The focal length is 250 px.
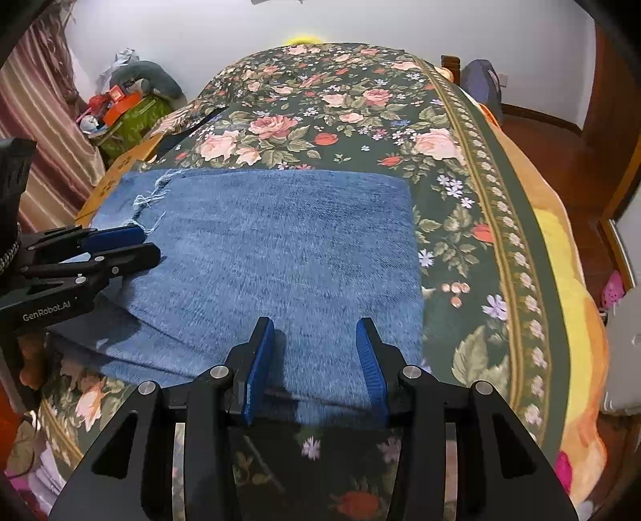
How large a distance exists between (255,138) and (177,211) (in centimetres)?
14.6

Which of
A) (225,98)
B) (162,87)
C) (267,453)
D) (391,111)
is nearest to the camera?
(267,453)

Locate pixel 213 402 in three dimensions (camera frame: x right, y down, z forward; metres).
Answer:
(-0.030, 0.040, 0.061)

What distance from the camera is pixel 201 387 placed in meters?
0.067

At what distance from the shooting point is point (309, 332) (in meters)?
0.124

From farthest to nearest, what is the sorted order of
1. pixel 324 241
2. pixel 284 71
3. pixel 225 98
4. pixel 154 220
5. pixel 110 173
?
pixel 110 173 → pixel 225 98 → pixel 284 71 → pixel 154 220 → pixel 324 241

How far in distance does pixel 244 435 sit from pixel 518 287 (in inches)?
7.28

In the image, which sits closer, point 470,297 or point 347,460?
point 347,460

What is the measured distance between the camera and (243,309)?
13.1 centimetres

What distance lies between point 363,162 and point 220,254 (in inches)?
6.85

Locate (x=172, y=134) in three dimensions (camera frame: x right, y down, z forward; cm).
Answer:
(-39.3, -36.9, 53.7)

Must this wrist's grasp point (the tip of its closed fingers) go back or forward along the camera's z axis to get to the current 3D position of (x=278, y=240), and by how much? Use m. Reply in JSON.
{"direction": "forward", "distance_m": 0.027}

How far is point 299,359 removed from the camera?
116 mm

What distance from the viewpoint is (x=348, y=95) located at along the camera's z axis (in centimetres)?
32.3

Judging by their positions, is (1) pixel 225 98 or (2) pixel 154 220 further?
(1) pixel 225 98

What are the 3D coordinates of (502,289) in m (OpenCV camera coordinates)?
(0.125, 0.015, 0.128)

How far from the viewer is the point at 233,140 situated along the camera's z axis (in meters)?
0.271

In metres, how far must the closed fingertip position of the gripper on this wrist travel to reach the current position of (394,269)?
0.060

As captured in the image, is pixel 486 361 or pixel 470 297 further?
pixel 470 297

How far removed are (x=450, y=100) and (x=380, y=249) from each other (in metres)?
0.279

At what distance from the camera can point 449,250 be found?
0.515 feet

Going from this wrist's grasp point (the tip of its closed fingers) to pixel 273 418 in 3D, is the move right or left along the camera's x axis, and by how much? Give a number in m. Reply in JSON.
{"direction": "left", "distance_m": 0.020}

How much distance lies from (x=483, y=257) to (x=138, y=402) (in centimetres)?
20.3

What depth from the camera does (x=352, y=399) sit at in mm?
103

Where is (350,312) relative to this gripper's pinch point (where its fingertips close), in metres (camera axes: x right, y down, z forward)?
(0.019, -0.012, 0.001)

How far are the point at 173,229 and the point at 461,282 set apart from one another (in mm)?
214

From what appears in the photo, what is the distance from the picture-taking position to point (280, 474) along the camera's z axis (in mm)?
83
